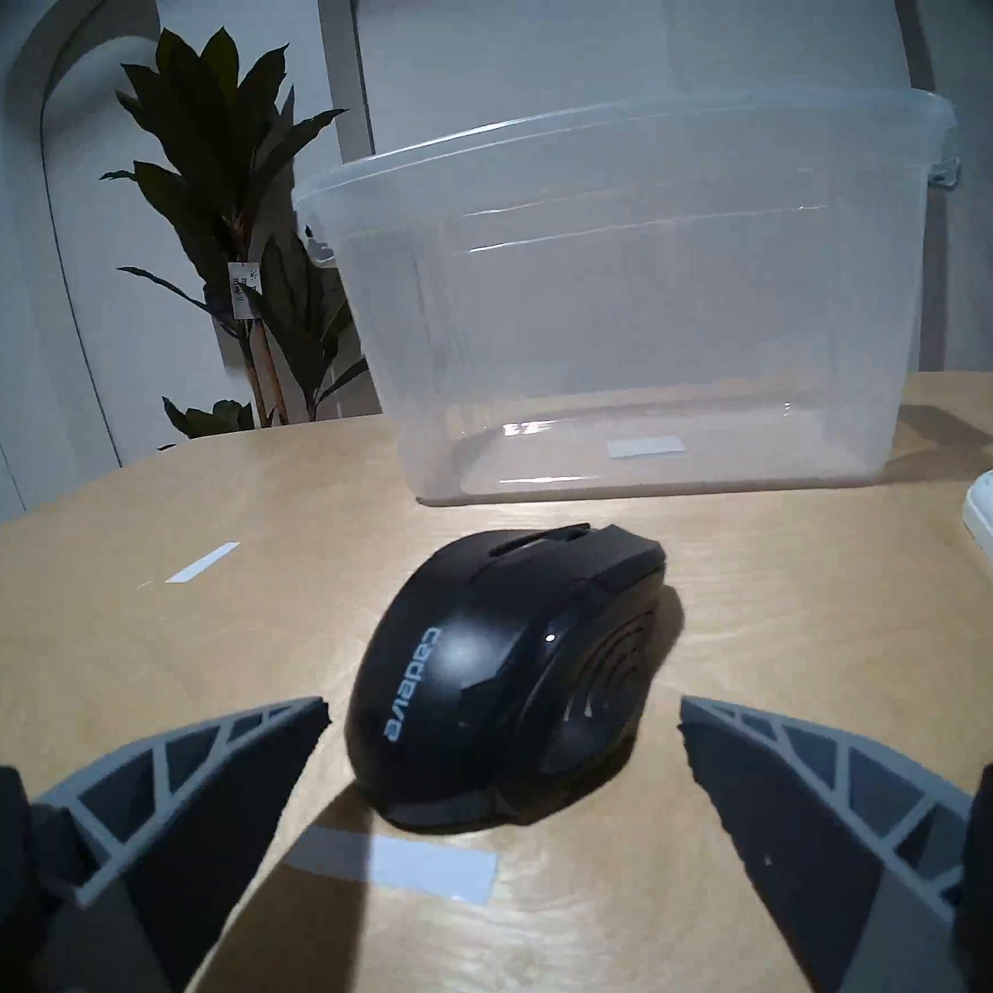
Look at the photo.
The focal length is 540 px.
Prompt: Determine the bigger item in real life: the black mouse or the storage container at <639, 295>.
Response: the storage container

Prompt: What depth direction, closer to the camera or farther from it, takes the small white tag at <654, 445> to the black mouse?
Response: closer

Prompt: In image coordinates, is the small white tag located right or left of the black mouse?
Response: right

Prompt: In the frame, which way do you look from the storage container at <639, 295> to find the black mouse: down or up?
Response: down

